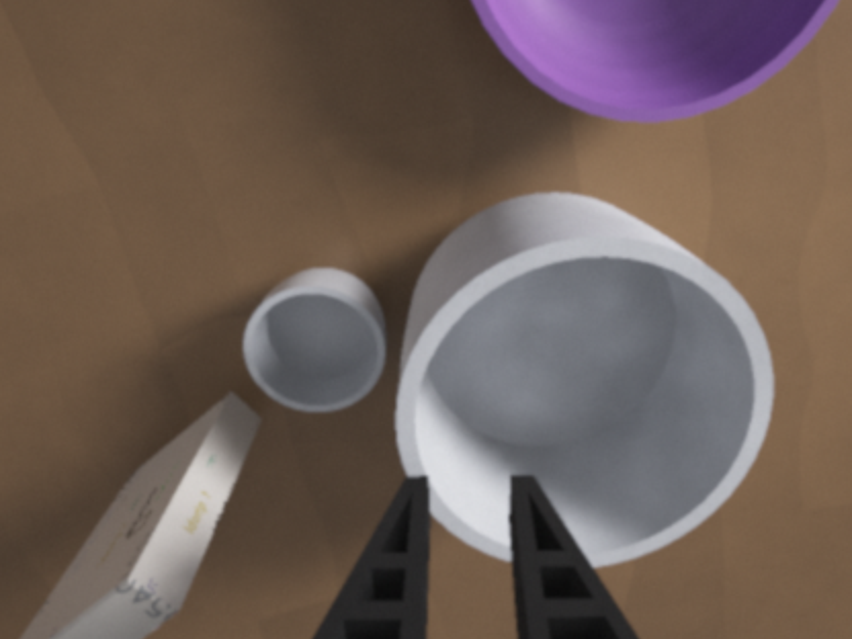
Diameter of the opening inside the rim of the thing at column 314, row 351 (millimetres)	35
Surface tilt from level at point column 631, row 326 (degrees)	0
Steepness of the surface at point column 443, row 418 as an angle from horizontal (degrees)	86
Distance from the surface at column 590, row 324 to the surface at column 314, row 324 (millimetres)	85
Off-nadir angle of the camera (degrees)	23
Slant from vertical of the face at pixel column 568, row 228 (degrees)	1
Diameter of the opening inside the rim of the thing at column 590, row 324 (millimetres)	82
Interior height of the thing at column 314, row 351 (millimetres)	16
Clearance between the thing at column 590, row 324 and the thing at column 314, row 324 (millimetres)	5
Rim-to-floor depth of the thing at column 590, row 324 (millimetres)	48
